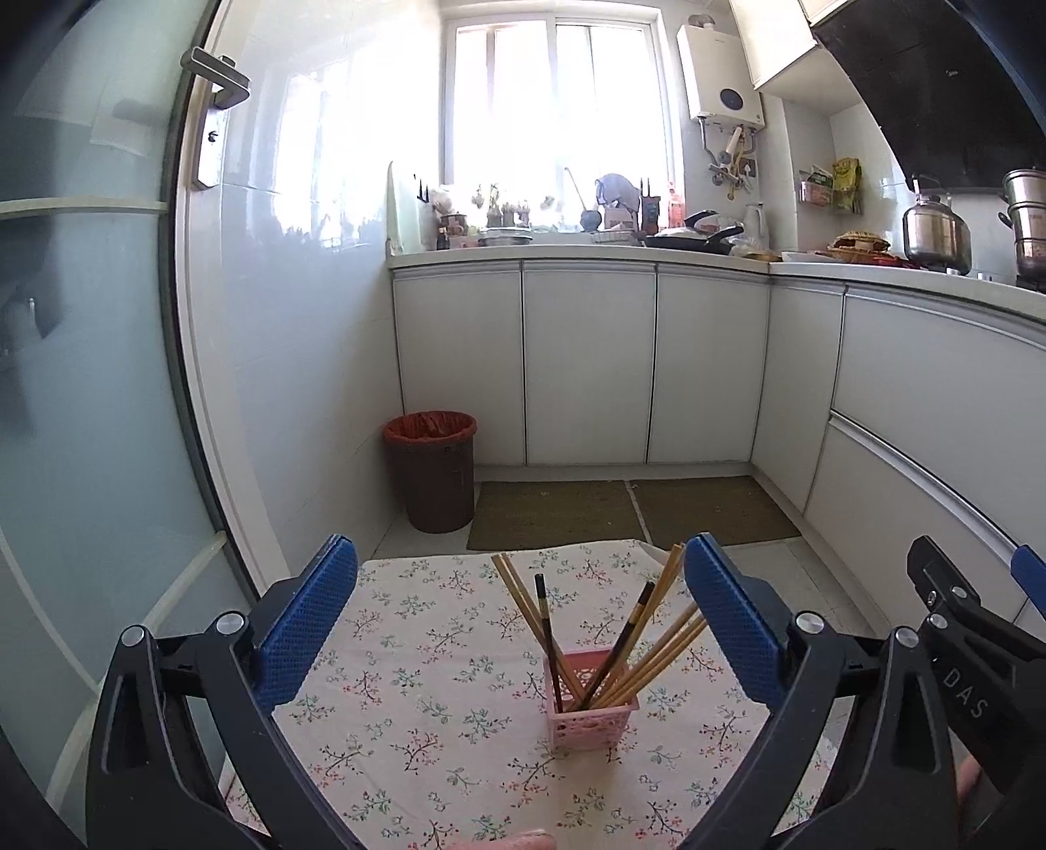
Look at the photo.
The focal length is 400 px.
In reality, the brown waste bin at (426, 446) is 0.231 m wide.
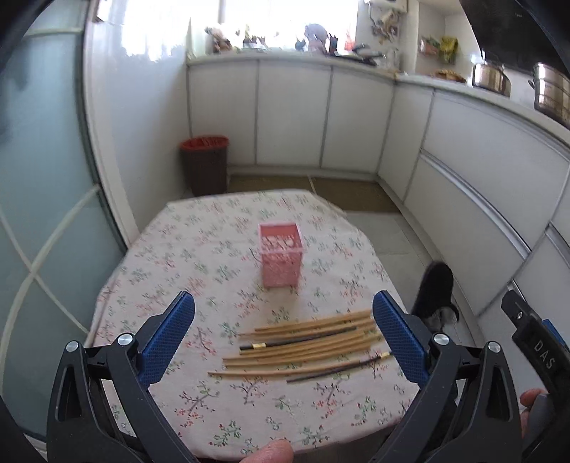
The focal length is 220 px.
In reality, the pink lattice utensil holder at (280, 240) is 0.065 m wide.
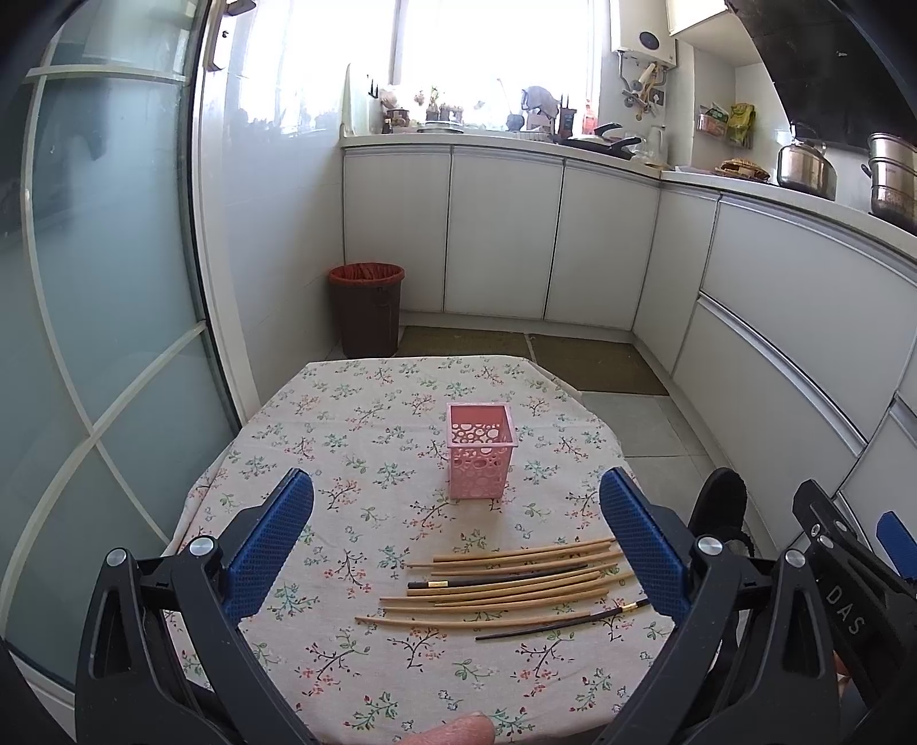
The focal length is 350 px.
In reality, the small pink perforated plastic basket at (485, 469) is 0.071 m wide.
